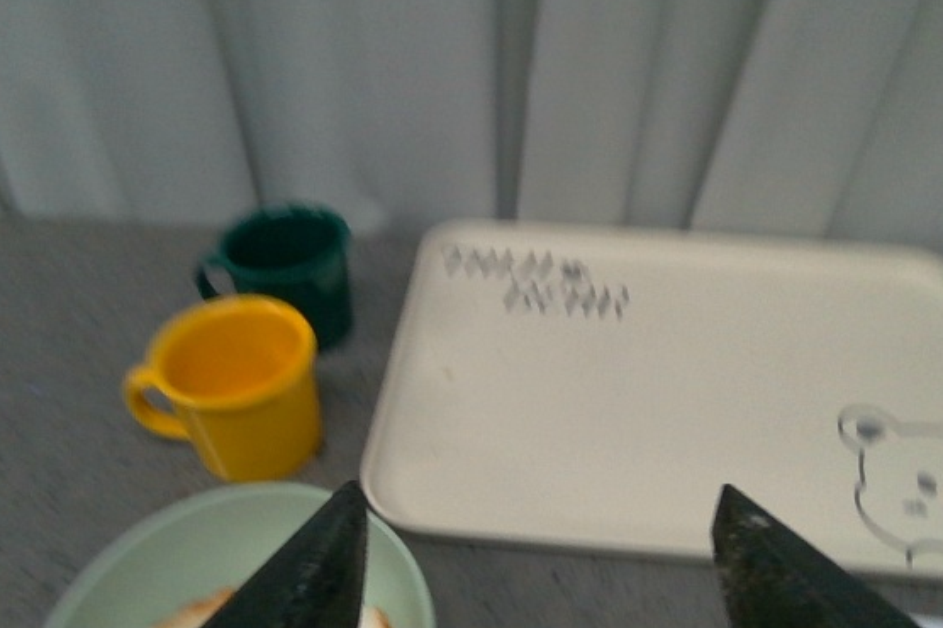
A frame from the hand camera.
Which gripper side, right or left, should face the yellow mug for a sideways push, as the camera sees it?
left
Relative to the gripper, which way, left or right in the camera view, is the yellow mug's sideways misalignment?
left
